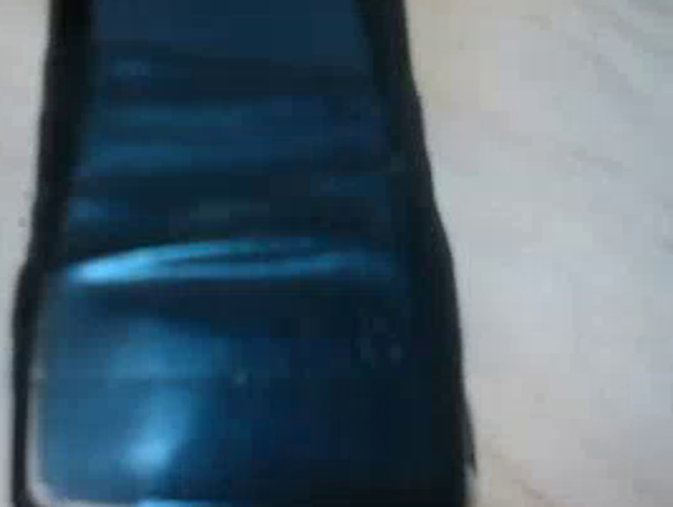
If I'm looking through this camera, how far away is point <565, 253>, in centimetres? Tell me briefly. Seen from the camera, point <565, 253> lies at a depth of 29.3 cm.
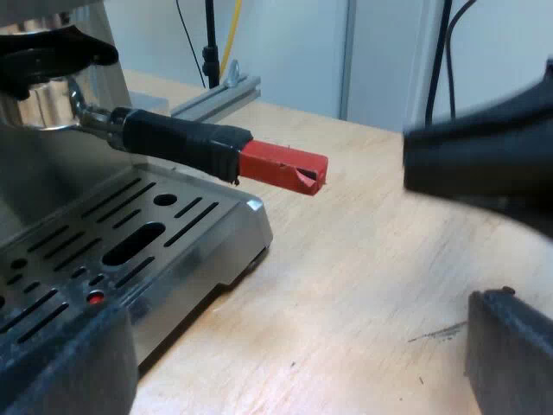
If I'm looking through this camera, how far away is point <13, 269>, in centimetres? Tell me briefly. Seen from the camera, point <13, 269> lies at a depth of 34.7 cm.
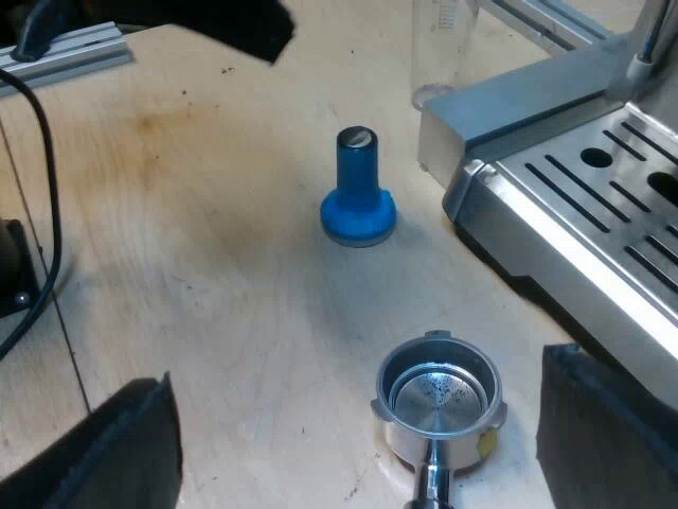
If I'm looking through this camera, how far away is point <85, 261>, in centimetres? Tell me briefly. Seen from the camera, point <85, 261> lies at a depth of 42.0 cm.
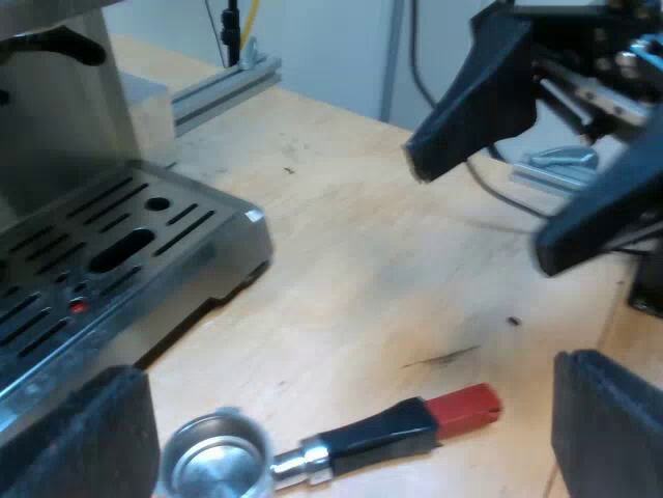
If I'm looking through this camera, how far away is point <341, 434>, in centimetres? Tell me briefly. Seen from the camera, point <341, 434> lies at a depth of 36.3 cm.
